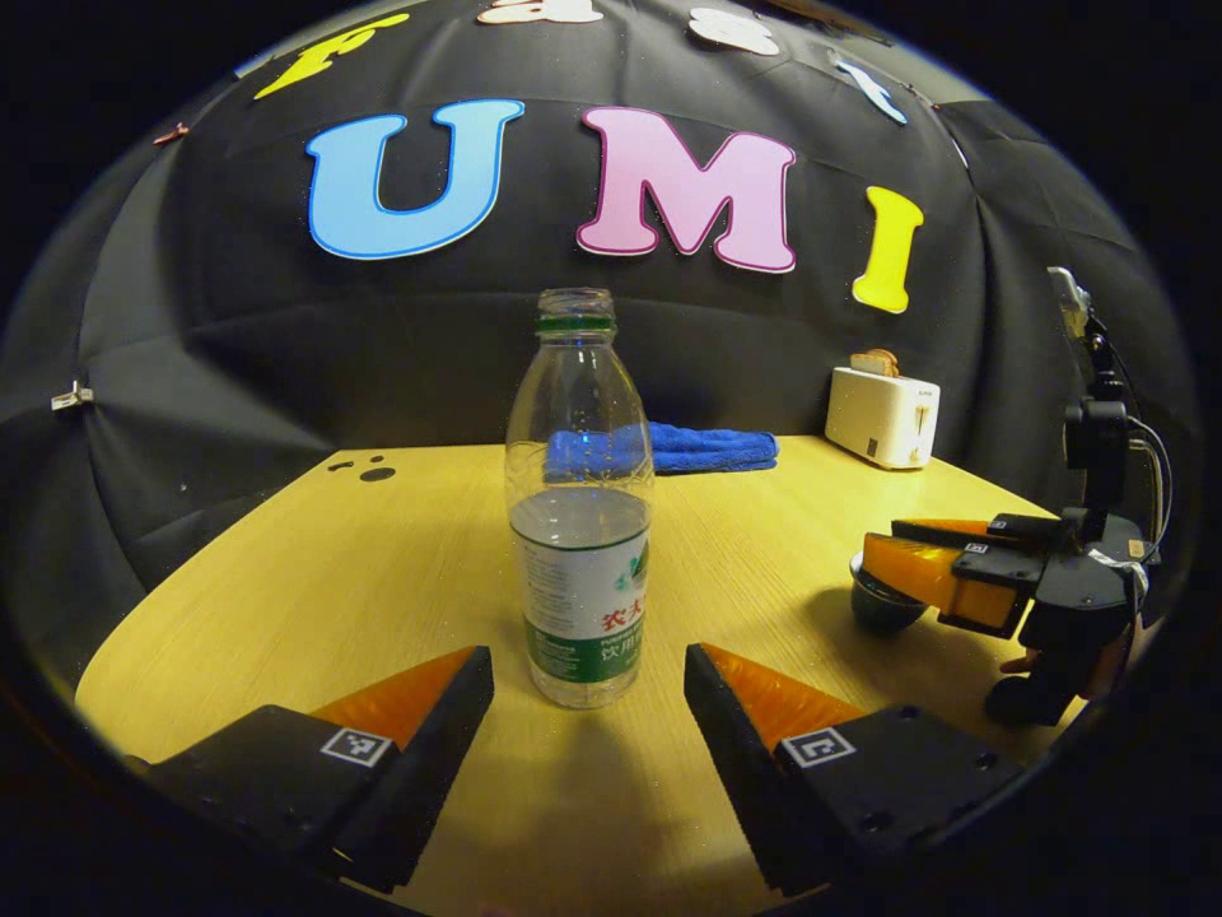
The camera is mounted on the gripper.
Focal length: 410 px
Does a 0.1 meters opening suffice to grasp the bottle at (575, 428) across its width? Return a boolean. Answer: true
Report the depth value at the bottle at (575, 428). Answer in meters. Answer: 0.133 meters from the camera.
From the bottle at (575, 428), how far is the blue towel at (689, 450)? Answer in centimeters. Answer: Just about 42.8 centimeters.
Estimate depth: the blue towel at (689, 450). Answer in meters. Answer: Maybe 0.534 meters.
